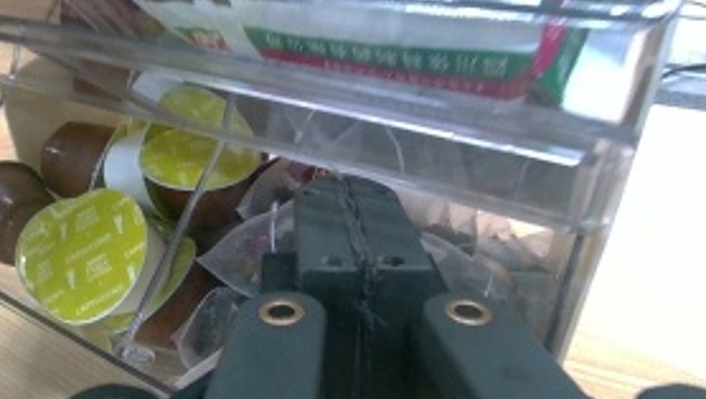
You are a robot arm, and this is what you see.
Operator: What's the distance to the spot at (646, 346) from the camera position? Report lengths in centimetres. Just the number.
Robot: 26.5
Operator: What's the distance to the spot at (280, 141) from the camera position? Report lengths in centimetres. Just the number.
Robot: 17.0
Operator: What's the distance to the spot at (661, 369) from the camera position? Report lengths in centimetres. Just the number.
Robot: 25.7
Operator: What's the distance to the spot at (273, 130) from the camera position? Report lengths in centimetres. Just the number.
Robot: 17.1
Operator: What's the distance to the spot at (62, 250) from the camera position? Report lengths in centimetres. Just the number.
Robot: 20.6
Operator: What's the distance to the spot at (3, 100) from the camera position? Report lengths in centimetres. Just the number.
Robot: 24.9
